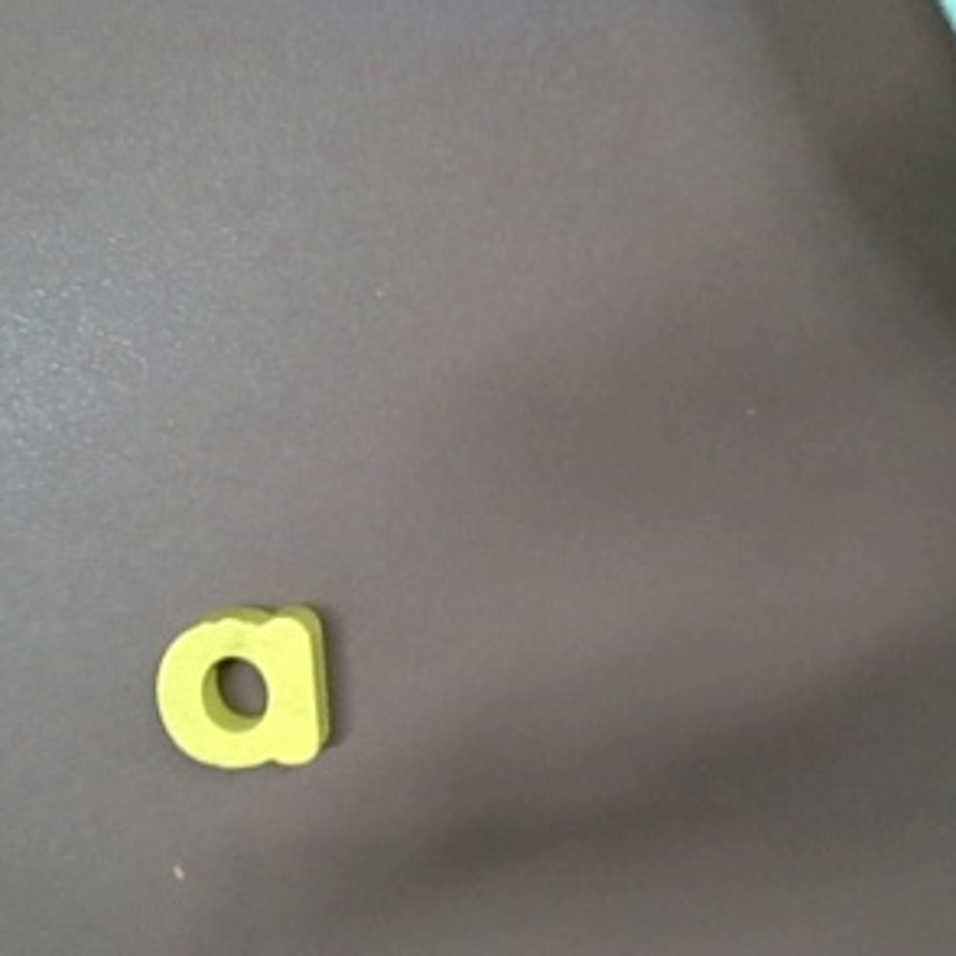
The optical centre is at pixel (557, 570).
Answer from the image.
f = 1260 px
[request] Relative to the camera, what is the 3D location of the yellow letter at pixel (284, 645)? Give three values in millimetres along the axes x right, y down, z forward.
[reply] -42, 12, 195
